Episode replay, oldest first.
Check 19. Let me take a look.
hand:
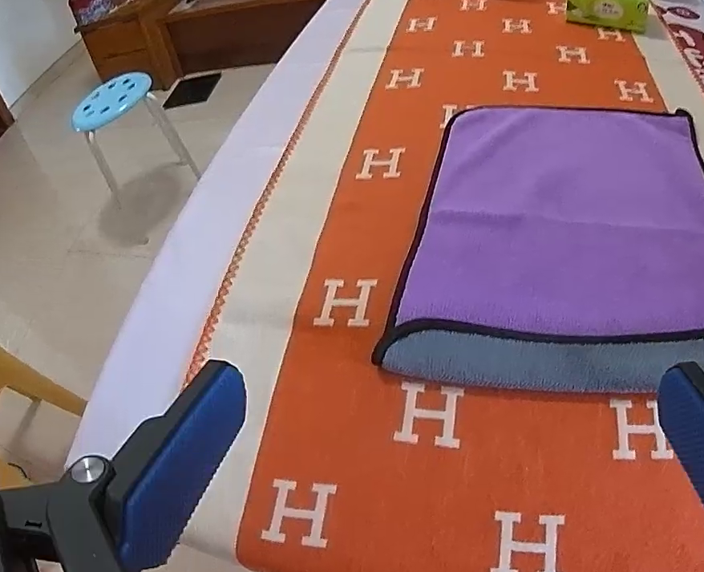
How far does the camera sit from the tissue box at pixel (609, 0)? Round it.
58 cm.

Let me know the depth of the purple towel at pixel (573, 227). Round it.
40 cm.

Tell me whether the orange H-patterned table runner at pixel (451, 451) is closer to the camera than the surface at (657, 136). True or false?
True.

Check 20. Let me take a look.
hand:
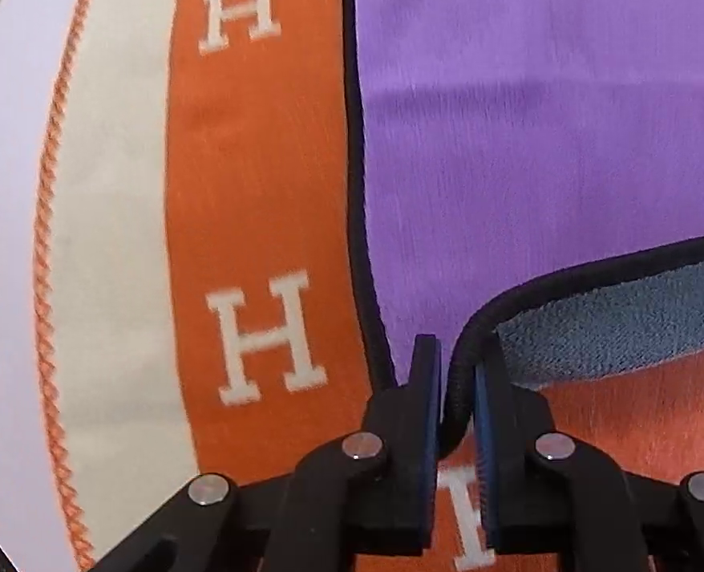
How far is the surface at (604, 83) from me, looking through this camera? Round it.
21 cm.

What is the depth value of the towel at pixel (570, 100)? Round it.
21 cm.

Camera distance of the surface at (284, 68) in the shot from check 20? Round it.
23 cm.

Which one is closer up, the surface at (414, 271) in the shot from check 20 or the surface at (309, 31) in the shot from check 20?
The surface at (414, 271) in the shot from check 20.

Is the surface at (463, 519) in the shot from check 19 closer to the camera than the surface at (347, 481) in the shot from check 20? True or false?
False.

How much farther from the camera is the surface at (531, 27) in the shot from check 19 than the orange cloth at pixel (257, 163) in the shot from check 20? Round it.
43 cm.

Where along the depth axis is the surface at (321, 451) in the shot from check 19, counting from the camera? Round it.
34 cm.

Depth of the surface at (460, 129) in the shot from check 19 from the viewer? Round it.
51 cm.

